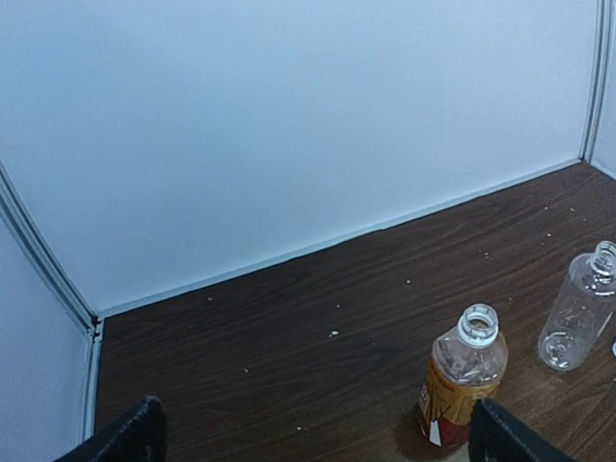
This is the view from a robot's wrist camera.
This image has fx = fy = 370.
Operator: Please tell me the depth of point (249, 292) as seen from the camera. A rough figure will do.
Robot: 0.57 m.
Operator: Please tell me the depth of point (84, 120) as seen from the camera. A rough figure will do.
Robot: 0.43 m.
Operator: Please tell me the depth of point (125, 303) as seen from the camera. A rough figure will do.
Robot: 0.59 m.
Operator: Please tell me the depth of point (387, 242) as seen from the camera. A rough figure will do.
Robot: 0.61 m.
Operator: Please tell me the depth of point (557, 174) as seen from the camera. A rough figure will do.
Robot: 0.69 m.
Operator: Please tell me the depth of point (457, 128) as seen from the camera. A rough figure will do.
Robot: 0.61 m.
